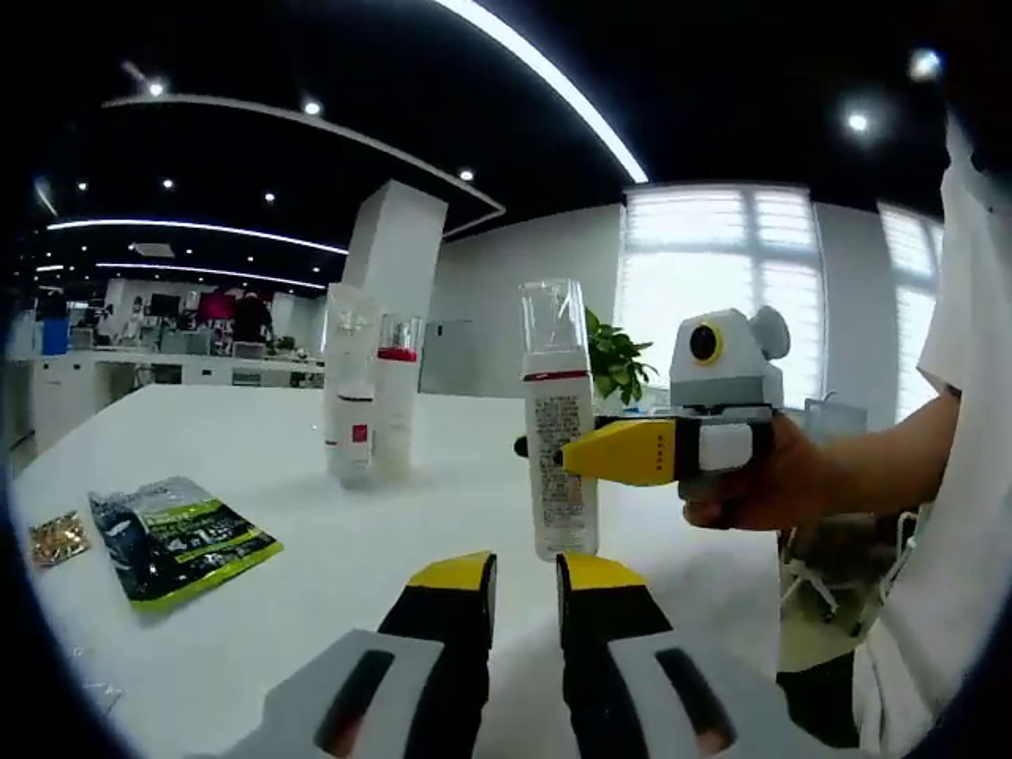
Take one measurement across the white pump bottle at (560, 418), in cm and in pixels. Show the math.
Physical span ~ 2.8 cm
Opposite edges: (526, 421), (594, 416)
Span in the image = sqrt((594 - 526)**2 + (421 - 416)**2) = 68 px
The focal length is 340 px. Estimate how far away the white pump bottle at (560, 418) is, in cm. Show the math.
Distance from the camera = focal length * physical span / span in the image = 340 * 2.8 / 68 = 14.0 cm
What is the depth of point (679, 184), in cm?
211.5
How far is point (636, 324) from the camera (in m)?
2.42
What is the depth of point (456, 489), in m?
0.31
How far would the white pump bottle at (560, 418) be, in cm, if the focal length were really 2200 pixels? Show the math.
Distance from the camera = focal length * physical span / span in the image = 2200 * 2.8 / 68 = 90.6 cm
